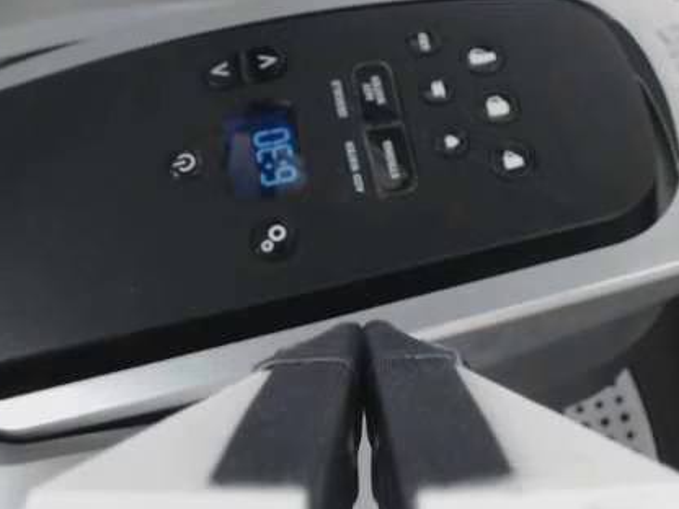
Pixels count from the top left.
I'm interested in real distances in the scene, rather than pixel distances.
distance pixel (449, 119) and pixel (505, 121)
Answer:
roughly 1.3 cm
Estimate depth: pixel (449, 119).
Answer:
roughly 25.1 cm
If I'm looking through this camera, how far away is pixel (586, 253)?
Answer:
roughly 23.8 cm
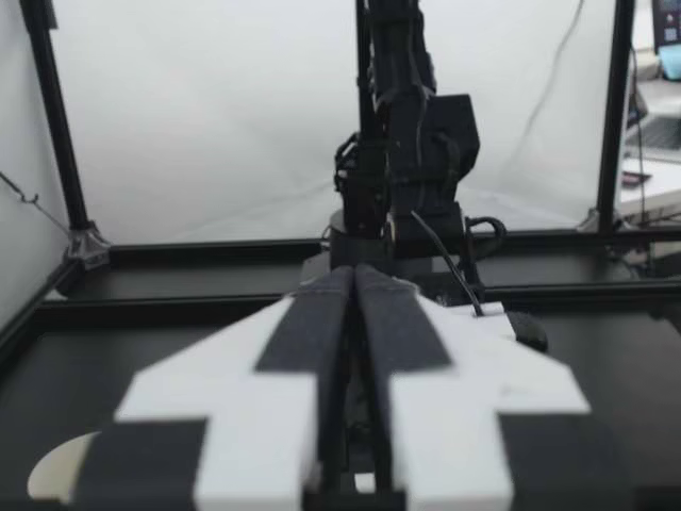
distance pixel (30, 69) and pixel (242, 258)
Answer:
roughly 32.8 cm
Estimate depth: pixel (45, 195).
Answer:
roughly 80.5 cm
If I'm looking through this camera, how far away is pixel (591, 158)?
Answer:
roughly 86.3 cm
